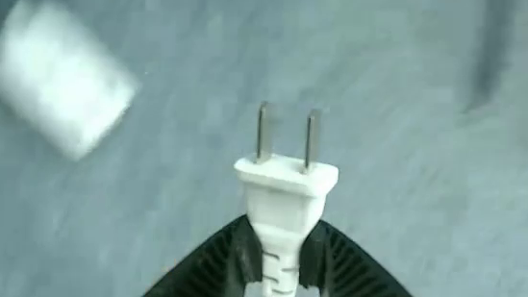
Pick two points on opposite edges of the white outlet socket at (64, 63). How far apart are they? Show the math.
True span ≈ 5.1 cm
Edges: (20, 115), (92, 32)
Span in pixels = √((92 - 20)² + (115 - 32)²) = 110 px
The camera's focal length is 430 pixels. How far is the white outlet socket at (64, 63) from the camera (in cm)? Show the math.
Distance = focal length · true span / span in pixels = 430 · 5.1 / 110 = 19.9 cm
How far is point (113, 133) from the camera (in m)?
0.208
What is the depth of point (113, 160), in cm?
21.0
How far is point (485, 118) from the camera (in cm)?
23.9
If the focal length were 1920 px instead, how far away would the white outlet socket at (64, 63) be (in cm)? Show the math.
Distance = focal length · true span / span in pixels = 1920 · 5.1 / 110 = 89.0 cm
